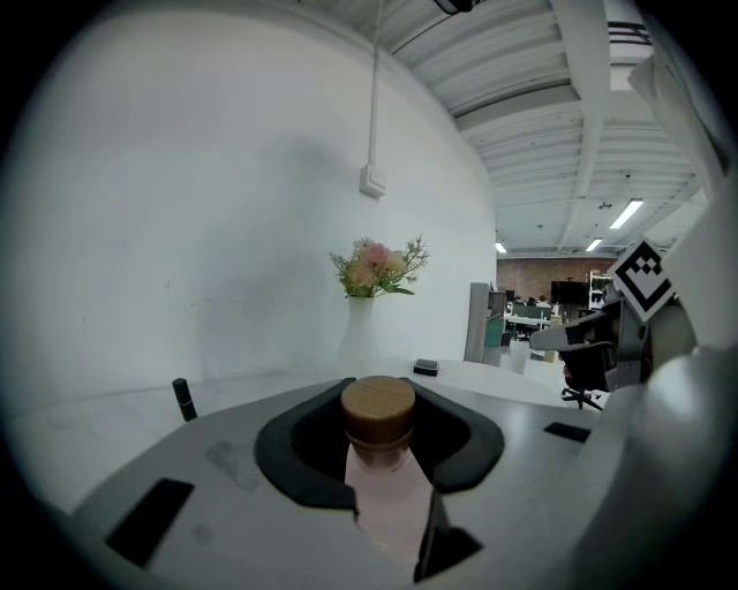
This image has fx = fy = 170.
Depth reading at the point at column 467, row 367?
46.4 cm
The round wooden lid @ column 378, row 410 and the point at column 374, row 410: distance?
0.2 cm
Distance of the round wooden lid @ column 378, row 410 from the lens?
6.8 cm
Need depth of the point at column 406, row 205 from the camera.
65.9 cm
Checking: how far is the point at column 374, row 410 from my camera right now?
6.8 cm
